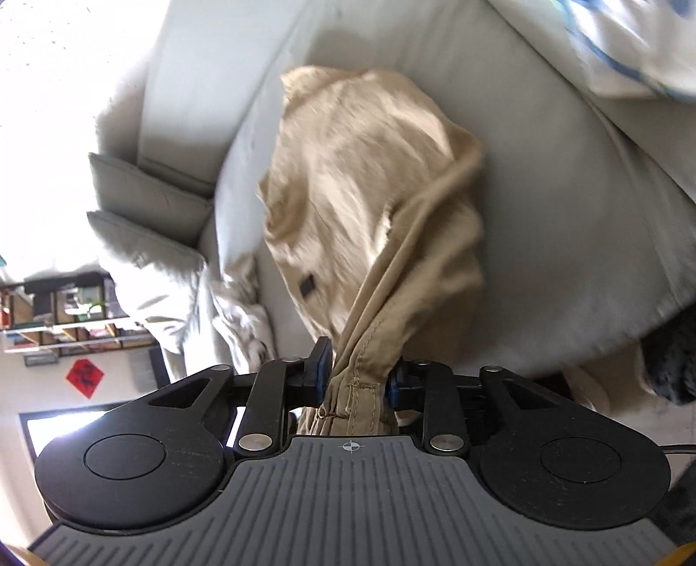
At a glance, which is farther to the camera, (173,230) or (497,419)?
(173,230)

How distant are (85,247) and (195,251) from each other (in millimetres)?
922

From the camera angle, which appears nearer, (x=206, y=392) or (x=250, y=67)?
(x=206, y=392)

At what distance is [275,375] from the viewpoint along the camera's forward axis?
0.09m

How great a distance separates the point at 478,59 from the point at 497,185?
4.47 inches

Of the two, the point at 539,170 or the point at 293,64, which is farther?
the point at 293,64

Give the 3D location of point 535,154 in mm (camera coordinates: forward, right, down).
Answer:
(181, 126, -84)

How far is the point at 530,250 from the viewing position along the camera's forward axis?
0.19m

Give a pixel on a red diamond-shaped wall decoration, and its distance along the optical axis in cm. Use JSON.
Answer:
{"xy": [85, 378], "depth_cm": 209.6}

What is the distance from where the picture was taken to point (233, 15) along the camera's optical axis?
41.6 cm

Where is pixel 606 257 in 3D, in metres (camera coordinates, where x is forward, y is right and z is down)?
(0.151, 0.157, -0.013)

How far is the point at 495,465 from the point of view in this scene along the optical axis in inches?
1.90

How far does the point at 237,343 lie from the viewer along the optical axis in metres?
0.56

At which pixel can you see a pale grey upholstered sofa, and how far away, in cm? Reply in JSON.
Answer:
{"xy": [544, 183], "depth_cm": 17.8}

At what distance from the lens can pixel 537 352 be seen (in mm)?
193

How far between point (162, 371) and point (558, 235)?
3.03 meters

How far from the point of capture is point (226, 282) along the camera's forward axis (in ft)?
1.88

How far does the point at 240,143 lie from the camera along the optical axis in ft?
2.14

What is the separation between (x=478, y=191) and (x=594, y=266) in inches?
4.01
